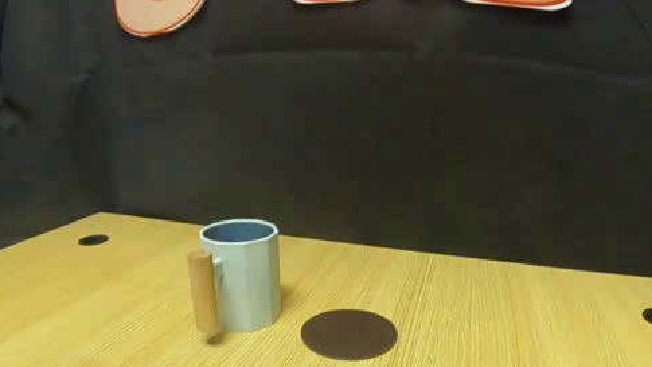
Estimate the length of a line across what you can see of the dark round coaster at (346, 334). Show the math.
Real size ≈ 9.2 cm
Edges: (301, 334), (397, 334)
Apparent size = 397 − 301 = 96 px
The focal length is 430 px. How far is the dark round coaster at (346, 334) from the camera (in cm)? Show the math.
Depth = focal length × real size / apparent size = 430 × 9.2 / 96 = 41.2 cm
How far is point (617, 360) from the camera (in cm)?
33.6
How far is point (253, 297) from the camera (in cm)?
39.7
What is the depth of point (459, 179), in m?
0.532
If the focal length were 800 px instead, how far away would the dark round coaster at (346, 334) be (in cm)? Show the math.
Depth = focal length × real size / apparent size = 800 × 9.2 / 96 = 76.7 cm
